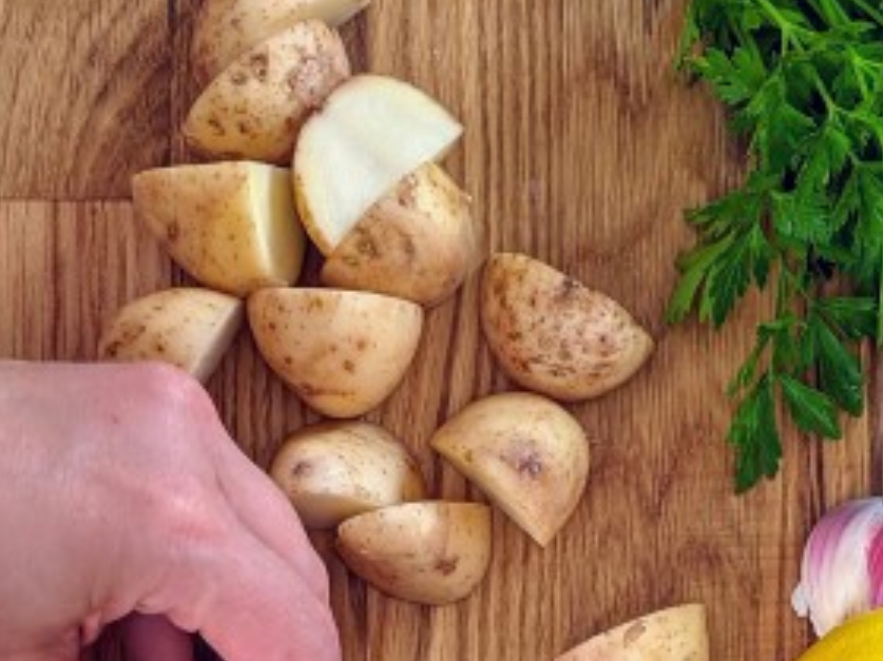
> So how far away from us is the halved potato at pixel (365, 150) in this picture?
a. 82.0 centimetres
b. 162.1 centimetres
a
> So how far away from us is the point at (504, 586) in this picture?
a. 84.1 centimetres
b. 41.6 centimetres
a
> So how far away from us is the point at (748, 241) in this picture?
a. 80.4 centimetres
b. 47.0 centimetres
a
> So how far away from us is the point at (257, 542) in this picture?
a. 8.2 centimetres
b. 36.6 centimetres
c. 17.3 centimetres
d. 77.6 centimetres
d
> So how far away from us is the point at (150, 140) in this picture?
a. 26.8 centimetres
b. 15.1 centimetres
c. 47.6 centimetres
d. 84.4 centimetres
d
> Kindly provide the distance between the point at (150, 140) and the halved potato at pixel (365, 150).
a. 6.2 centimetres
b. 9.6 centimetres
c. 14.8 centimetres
a
